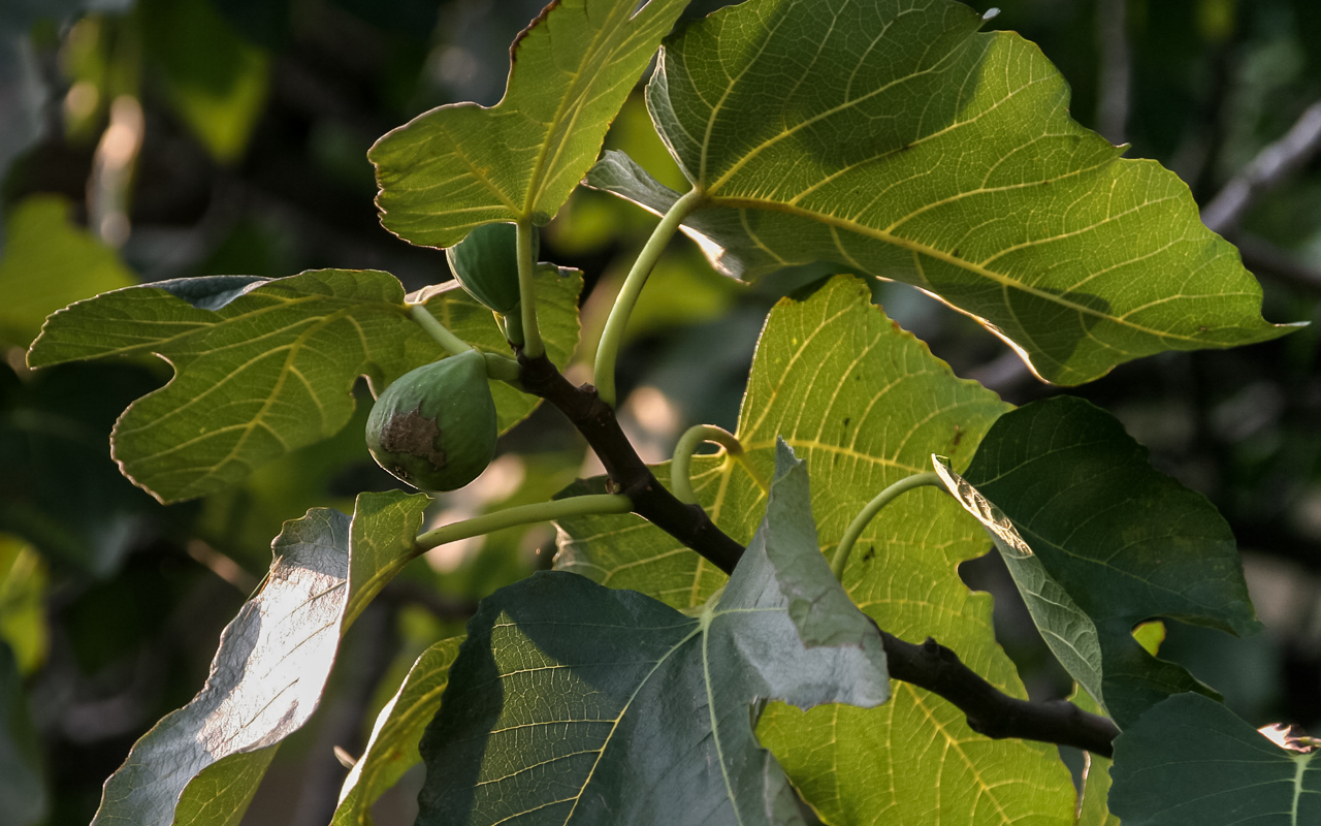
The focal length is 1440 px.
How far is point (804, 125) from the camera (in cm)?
41.1
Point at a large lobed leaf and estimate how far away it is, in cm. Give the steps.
Position in the image: (269, 361)
Edge pixels: (32, 364), (575, 317)
Size in the image = √((575 - 32)² + (364 - 317)²) = 545 px
Actual size ≈ 17.0 cm
Depth = focal length · actual size / size in the image = 1440 · 17.0 / 545 = 44.9 cm
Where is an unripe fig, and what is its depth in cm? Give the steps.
Position in the image: (437, 423)
Edge pixels: (396, 476), (484, 359)
Size in the image = √((484 - 396)² + (476 - 359)²) = 146 px
Actual size ≈ 3.8 cm
Depth = focal length · actual size / size in the image = 1440 · 3.8 / 146 = 37.5 cm
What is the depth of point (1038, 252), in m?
0.422
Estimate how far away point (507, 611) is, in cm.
38.9
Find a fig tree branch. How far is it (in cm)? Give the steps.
Position in the image: (725, 553)
Edge pixels: (523, 385), (1109, 755)
Size in the image = √((1109 - 523)² + (755 - 385)²) = 693 px
Actual size ≈ 19.5 cm
Depth = focal length · actual size / size in the image = 1440 · 19.5 / 693 = 40.5 cm
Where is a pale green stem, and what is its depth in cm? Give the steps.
Position in the image: (636, 289)
Edge pixels: (595, 387), (694, 189)
Size in the image = √((694 - 595)² + (387 - 189)²) = 221 px
Actual size ≈ 6.3 cm
Depth = focal length · actual size / size in the image = 1440 · 6.3 / 221 = 41.0 cm
